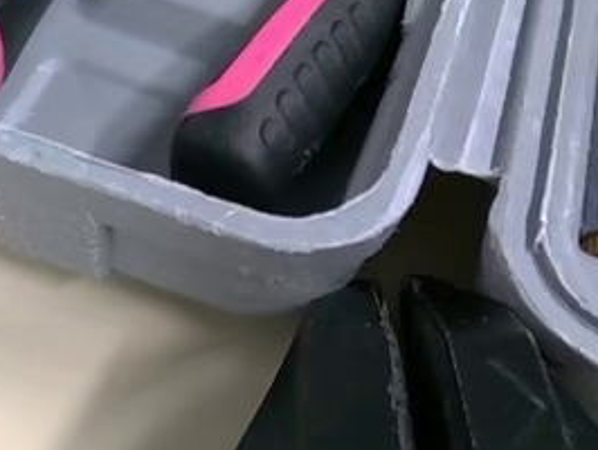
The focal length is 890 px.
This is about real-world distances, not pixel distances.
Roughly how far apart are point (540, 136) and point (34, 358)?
5.8 centimetres

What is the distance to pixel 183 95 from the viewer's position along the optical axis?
112 millimetres

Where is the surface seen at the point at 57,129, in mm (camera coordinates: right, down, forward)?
(-29, -11, 107)

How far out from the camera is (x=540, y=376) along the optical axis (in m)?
0.074

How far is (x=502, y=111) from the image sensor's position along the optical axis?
0.095 metres

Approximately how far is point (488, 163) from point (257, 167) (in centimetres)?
2.4

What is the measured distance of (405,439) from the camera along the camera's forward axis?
66 millimetres

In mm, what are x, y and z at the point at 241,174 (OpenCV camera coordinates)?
(-5, -5, 86)

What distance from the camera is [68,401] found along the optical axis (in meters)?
0.090

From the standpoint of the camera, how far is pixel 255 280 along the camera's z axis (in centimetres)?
8.5

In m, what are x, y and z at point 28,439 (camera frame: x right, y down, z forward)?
(-0.027, 0.021, 0.087)

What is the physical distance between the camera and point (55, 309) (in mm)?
95

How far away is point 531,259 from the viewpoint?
0.277 feet

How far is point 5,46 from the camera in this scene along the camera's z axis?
3.76 inches

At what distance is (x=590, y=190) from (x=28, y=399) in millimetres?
63

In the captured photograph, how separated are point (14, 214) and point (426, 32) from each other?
0.050 m
